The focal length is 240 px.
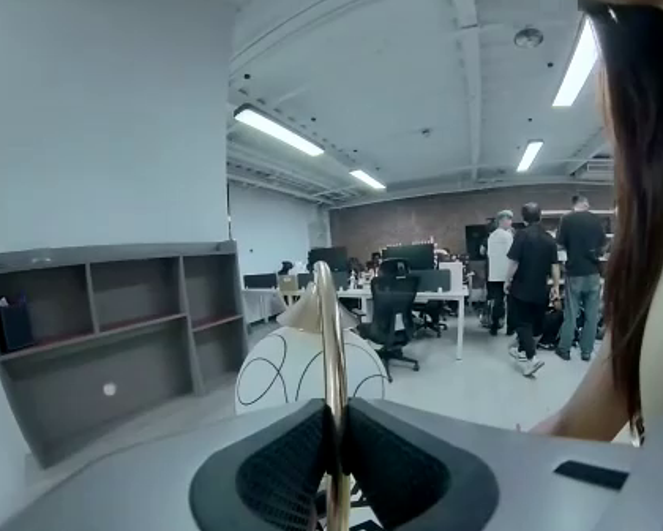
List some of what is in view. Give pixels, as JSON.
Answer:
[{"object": "brass stem", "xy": [324, 327]}]

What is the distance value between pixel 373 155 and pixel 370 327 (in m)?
2.802

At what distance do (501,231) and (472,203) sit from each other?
1.759 m

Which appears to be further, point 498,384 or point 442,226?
point 442,226

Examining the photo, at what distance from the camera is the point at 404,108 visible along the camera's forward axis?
2392 millimetres

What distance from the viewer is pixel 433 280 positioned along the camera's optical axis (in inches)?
91.56

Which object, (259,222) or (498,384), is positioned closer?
(498,384)

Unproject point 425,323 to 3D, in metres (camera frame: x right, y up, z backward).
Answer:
(1.268, -0.766, -3.016)

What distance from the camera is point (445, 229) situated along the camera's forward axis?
4.584 m

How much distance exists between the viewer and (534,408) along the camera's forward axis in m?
1.227

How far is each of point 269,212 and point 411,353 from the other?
3.508 meters

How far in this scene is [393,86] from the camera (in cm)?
202.0

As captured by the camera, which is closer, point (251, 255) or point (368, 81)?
point (368, 81)

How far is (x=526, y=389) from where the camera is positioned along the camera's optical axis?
4.842ft

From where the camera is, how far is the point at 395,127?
2.808m

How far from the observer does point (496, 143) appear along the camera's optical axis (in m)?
2.979

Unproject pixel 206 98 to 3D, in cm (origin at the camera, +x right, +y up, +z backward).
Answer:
(-58.4, 79.3, -94.0)

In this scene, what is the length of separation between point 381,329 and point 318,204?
152.18 inches
